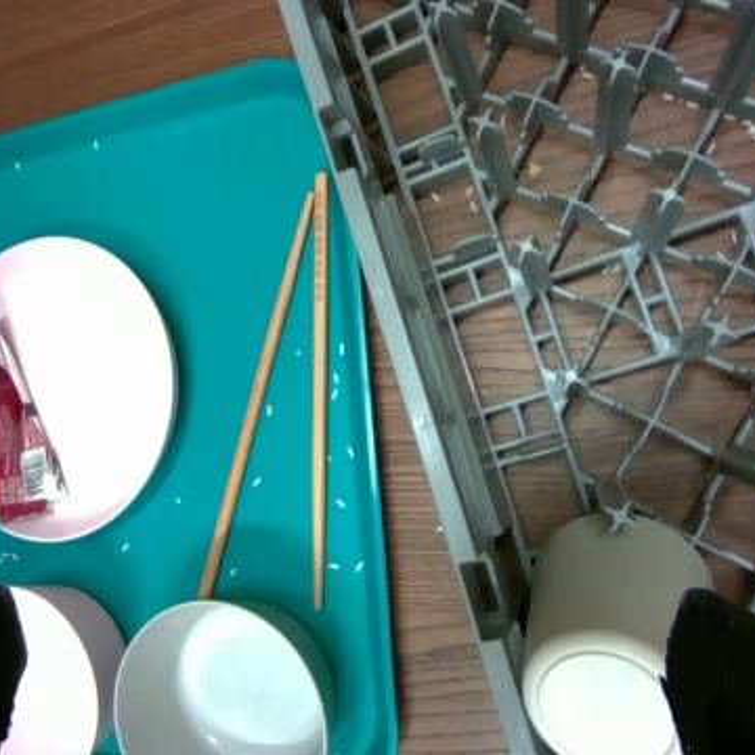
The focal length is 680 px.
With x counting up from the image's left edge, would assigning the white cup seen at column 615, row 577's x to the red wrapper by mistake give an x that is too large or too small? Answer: Too large
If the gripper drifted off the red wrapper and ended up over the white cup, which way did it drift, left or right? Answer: Right
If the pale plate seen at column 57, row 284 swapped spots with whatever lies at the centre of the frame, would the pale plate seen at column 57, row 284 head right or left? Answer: Right
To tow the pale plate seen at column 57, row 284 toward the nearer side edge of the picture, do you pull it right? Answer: No
